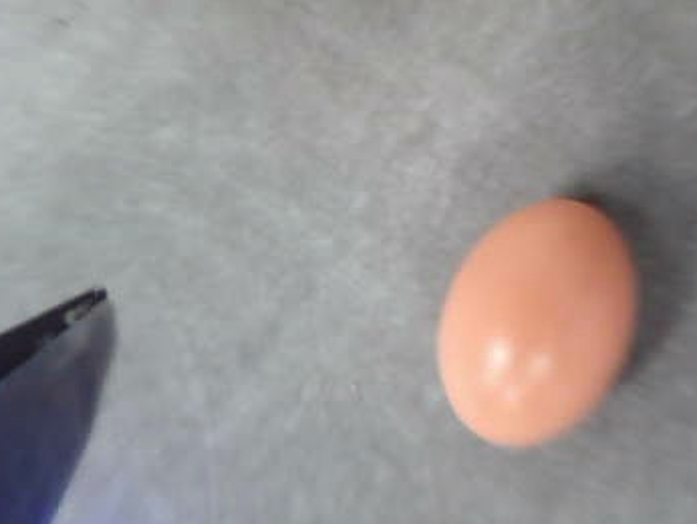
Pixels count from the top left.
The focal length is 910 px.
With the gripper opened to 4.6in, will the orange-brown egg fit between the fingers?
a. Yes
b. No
a.

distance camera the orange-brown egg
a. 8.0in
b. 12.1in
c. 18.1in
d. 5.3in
a.

